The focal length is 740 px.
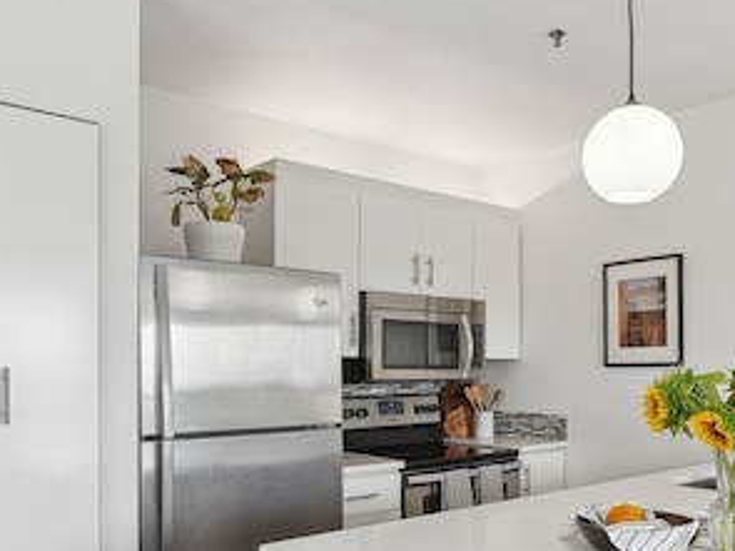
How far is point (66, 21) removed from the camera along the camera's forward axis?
2272 millimetres

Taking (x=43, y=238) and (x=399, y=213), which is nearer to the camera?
(x=43, y=238)

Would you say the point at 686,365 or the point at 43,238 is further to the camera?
the point at 686,365

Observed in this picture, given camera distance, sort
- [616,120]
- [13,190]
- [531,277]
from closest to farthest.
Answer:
1. [616,120]
2. [13,190]
3. [531,277]

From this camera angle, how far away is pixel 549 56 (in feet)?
9.60

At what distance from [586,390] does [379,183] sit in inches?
57.4

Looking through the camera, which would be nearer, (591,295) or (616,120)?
(616,120)

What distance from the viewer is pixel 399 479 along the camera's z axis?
296 cm

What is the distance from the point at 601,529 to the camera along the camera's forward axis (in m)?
1.32

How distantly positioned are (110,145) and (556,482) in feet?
8.62

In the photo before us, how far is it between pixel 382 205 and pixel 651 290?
1.33 meters

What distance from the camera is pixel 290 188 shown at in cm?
327

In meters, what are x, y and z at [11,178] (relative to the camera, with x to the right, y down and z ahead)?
(-0.93, -0.24, 2.07)

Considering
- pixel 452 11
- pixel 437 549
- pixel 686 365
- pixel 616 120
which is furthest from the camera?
pixel 686 365

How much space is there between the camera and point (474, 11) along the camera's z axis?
2.59 metres

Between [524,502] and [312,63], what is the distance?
194cm

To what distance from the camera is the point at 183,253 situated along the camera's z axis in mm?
3284

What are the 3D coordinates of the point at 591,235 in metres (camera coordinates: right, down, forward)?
(1.15, -0.19, 3.77)

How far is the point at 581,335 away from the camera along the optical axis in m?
3.74

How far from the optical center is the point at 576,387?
3718mm

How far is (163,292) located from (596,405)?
2.28m

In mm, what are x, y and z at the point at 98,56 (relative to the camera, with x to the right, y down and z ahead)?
(-775, -621, 2322)

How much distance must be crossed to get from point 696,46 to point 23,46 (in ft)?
7.37
